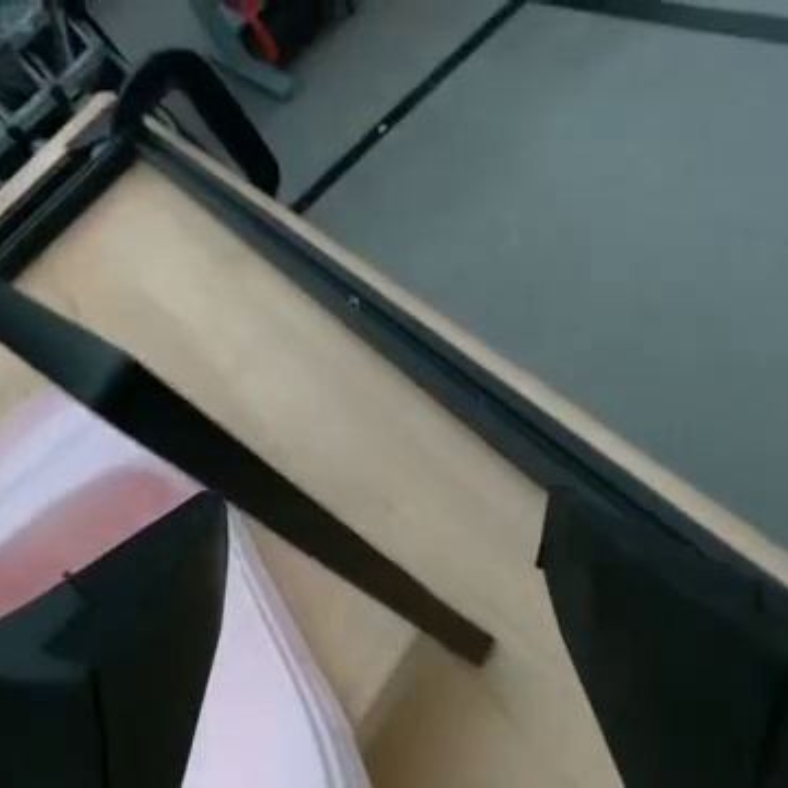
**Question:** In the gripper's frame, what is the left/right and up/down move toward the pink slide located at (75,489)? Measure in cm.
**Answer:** It's 9 centimeters left and 6 centimeters down in the gripper's frame.

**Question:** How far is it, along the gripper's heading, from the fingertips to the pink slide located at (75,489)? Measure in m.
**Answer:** The pink slide located at (75,489): 0.12 meters.

